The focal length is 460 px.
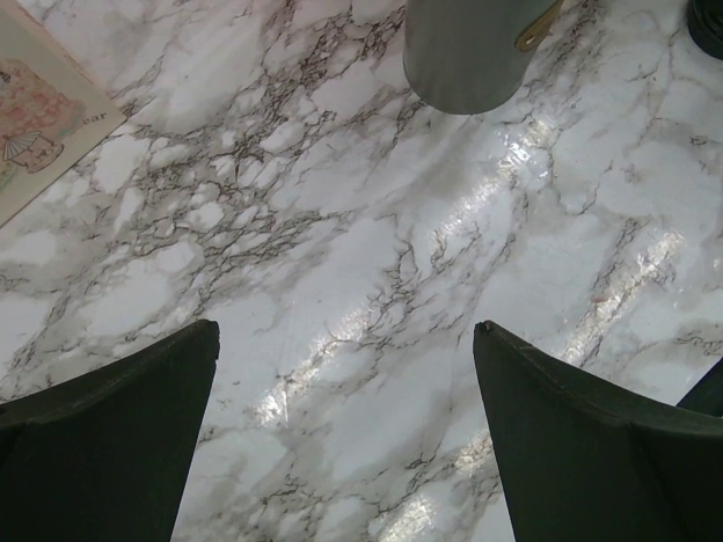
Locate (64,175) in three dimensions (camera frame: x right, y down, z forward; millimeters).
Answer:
(-261, -84, 396)

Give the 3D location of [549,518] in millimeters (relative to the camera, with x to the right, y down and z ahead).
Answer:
(38, 50, 90)

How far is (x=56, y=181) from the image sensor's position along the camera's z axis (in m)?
0.40

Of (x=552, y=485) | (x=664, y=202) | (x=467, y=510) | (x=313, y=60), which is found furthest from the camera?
(x=313, y=60)

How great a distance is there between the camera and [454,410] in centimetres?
34.1

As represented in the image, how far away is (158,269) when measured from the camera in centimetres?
37.6

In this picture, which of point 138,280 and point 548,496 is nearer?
point 548,496

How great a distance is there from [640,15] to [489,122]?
163 millimetres

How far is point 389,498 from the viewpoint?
13.12 inches

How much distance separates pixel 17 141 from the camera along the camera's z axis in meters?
0.35

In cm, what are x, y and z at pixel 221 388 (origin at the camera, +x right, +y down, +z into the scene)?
(-11.0, 9.2, 35.5)

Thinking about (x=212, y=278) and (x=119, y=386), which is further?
(x=212, y=278)

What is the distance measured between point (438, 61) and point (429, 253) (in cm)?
14.2

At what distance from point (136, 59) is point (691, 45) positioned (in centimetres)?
48.4

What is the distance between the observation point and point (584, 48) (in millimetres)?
384

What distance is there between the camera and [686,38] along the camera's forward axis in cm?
37.9

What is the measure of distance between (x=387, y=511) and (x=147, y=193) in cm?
32.2

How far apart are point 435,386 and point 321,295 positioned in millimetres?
112

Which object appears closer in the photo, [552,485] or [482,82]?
[552,485]

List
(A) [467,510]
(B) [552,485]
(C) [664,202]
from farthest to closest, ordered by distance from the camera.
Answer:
(C) [664,202] > (A) [467,510] > (B) [552,485]

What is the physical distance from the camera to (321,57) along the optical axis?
1.310 feet

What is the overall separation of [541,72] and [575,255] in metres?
0.16

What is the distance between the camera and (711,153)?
1.184 feet
